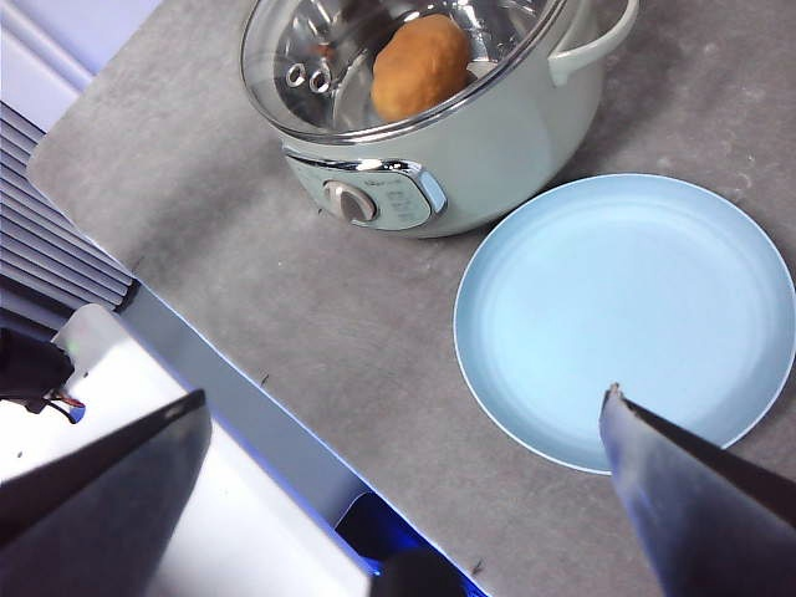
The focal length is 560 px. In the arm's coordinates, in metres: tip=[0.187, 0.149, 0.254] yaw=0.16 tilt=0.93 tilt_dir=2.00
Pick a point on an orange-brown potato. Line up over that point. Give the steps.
Orange-brown potato: pixel (421, 67)
Spot straight below the gripper: (538, 532)
Gap right in the picture ≈ -0.035 m
Gap up in the picture ≈ 0.284 m
Picture right, in the arm's axes = (cos(yaw), sin(yaw)) = (cos(0.16), sin(0.16)) = (0.987, 0.159)
Picture up, in the arm's axes = (-sin(yaw), cos(yaw)) = (-0.159, 0.987)
Move = gap right × picture right + gap up × picture up = -0.035 × (0.987, 0.159) + 0.284 × (-0.159, 0.987) = (-0.080, 0.275) m
Goal = tip + move = (0.187, 0.149) + (-0.080, 0.275) = (0.107, 0.424) m
Length of the move = √((-0.080)² + 0.275²) = 0.286 m
Lined up already (within 0.02 m)? 0.286 ≥ 0.02, so no
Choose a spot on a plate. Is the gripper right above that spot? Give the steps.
Plate: pixel (637, 280)
Spot straight below the gripper: (538, 532)
Gap right in the picture ≈ 0.083 m
Gap up in the picture ≈ 0.151 m
Picture right, in the arm's axes = (cos(yaw), sin(yaw)) = (cos(0.16), sin(0.16)) = (0.987, 0.159)
Picture up, in the arm's axes = (-sin(yaw), cos(yaw)) = (-0.159, 0.987)
Move = gap right × picture right + gap up × picture up = 0.083 × (0.987, 0.159) + 0.151 × (-0.159, 0.987) = (0.058, 0.162) m
Goal = tip + move = (0.187, 0.149) + (0.058, 0.162) = (0.245, 0.311) m
Length of the move = √(0.058² + 0.162²) = 0.172 m
Lined up (within 0.02 m)? 0.172 ≥ 0.02, so no
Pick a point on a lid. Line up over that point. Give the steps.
Lid: pixel (311, 50)
Spot straight below the gripper: (538, 532)
Gap right in the picture ≈ -0.133 m
Gap up in the picture ≈ 0.360 m
Picture right, in the arm's axes = (cos(yaw), sin(yaw)) = (cos(0.16), sin(0.16)) = (0.987, 0.159)
Picture up, in the arm's axes = (-sin(yaw), cos(yaw)) = (-0.159, 0.987)
Move = gap right × picture right + gap up × picture up = -0.133 × (0.987, 0.159) + 0.360 × (-0.159, 0.987) = (-0.189, 0.334) m
Goal = tip + move = (0.187, 0.149) + (-0.189, 0.334) = (-0.002, 0.483) m
Length of the move = √((-0.189)² + 0.334²) = 0.384 m
Lined up already (within 0.02 m)? 0.384 ≥ 0.02, so no
